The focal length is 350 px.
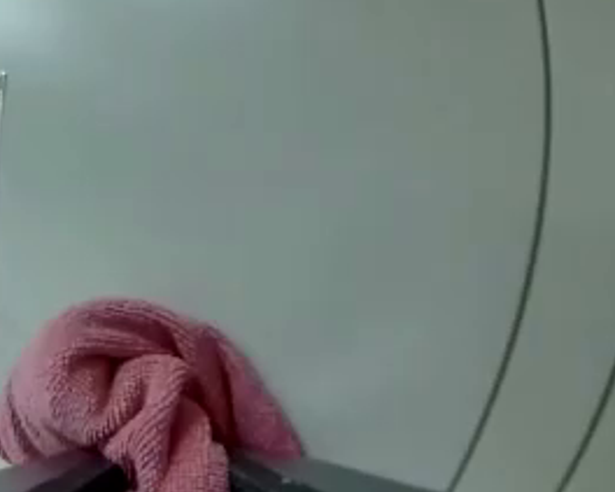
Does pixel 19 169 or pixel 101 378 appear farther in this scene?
pixel 19 169

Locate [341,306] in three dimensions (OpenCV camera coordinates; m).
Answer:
(0.009, 0.015, 0.092)

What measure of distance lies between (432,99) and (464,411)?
7.5 centimetres

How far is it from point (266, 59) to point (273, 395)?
9.3cm

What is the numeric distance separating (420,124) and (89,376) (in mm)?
108

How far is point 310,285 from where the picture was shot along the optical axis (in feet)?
0.307

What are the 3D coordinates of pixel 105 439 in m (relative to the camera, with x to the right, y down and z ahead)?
(-0.051, 0.054, 0.076)

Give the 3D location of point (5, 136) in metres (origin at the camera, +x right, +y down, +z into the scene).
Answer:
(-0.129, -0.054, 0.116)

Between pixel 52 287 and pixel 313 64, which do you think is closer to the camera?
pixel 313 64

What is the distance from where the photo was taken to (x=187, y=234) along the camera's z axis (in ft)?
0.327

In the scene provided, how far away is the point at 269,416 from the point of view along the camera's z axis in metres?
0.104

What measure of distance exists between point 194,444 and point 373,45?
0.375 ft

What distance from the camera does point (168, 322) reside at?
0.310 feet

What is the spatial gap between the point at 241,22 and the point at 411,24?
4.5 centimetres

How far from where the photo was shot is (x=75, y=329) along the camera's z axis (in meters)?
0.082

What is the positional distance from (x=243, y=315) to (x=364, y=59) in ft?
0.243

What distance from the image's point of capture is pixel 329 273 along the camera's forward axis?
3.64 inches

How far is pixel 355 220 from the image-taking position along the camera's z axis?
0.296 ft

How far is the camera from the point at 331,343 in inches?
3.67

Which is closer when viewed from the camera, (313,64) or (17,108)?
(313,64)

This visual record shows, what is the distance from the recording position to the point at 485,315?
8.6 cm
